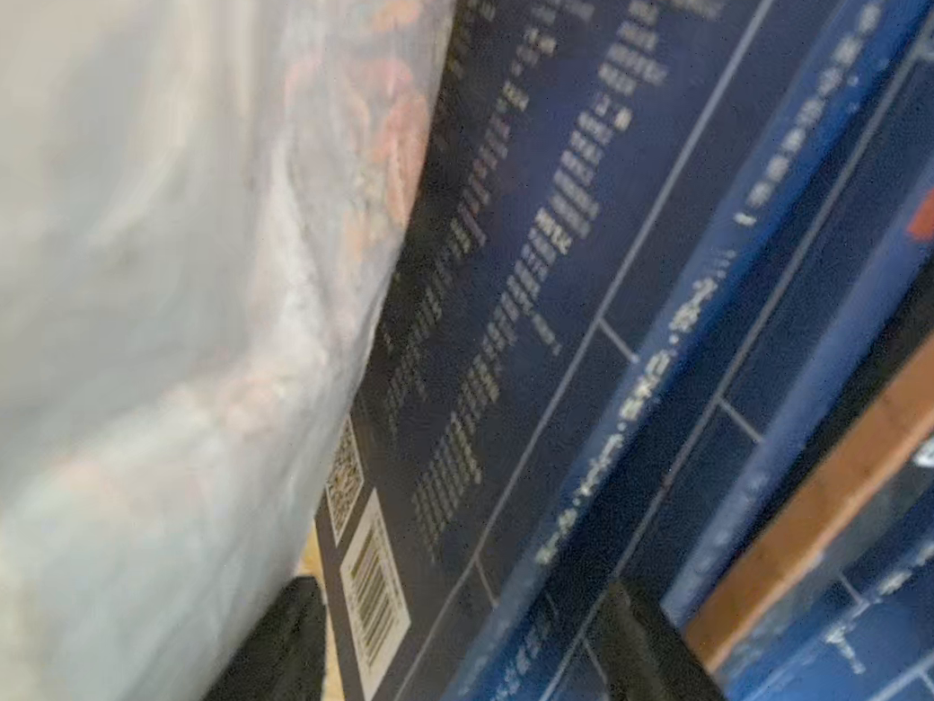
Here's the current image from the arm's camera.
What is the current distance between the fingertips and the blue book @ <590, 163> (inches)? About 2.7 in
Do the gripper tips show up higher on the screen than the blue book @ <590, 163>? No
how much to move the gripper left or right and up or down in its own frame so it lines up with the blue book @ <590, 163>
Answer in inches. Right 0.7 in / up 2.4 in
